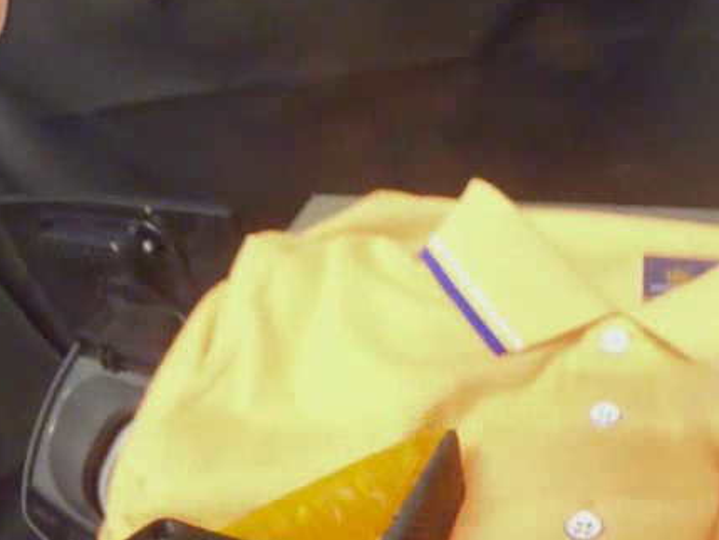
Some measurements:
point (347, 39) distance to camera ... 54.9cm.
point (508, 71) distance from lens ... 52.7cm.
point (696, 178) rearward offset from point (582, 22) ... 7.2cm.
far object point (292, 81) vs point (523, 25) ... Point (292, 81).
point (331, 31) depth from viewpoint ... 54.7cm.
point (292, 81) to point (331, 31) straight line ... 8.7cm.
